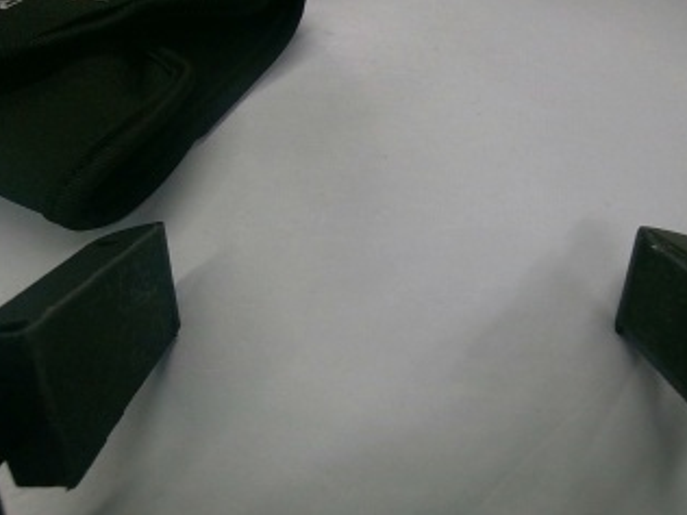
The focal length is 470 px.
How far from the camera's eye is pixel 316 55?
0.426 ft

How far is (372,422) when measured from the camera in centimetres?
9.1

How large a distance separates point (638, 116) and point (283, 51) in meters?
0.097

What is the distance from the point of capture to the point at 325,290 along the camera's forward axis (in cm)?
10.3

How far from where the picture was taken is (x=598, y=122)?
119 millimetres

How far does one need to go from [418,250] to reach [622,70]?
0.266 feet

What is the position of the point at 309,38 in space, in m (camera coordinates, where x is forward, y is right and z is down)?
(0.132, -0.009, -0.061)

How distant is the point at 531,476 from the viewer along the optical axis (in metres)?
0.087

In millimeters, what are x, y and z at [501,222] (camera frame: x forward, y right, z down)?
(108, 37, -8)

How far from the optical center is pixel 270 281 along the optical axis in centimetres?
10.4

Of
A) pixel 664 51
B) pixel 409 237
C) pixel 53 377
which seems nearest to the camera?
pixel 53 377

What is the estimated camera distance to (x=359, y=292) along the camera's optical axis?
0.336 ft

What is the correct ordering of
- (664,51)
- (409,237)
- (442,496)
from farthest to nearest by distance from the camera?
(664,51)
(409,237)
(442,496)

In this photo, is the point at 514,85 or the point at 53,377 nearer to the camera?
the point at 53,377

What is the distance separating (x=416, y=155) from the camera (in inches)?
4.58

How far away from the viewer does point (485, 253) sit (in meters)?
0.105

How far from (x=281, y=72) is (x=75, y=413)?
0.097 metres

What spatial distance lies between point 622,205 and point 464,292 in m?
0.046

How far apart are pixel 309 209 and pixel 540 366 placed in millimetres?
61

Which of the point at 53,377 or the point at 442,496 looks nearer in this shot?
the point at 53,377

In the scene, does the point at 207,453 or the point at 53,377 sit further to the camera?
the point at 207,453

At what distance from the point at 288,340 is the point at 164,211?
0.140 ft

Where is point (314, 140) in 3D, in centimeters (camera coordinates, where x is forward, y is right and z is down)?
(11.8, -0.7, -2.9)
